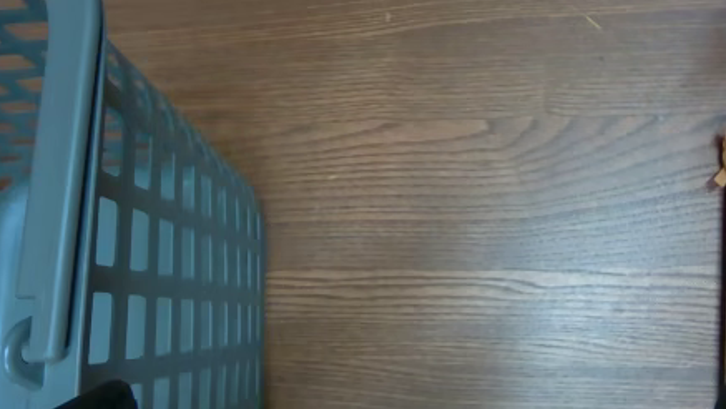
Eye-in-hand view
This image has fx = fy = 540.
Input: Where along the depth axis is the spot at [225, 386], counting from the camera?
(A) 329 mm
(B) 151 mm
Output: (A) 329 mm
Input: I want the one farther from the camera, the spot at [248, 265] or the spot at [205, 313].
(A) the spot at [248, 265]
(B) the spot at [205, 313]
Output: (A) the spot at [248, 265]
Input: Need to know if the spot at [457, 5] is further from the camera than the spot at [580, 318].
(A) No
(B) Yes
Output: (B) Yes
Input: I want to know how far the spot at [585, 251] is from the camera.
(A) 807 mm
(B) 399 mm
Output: (B) 399 mm
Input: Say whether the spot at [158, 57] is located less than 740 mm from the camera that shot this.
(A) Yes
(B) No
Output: (A) Yes
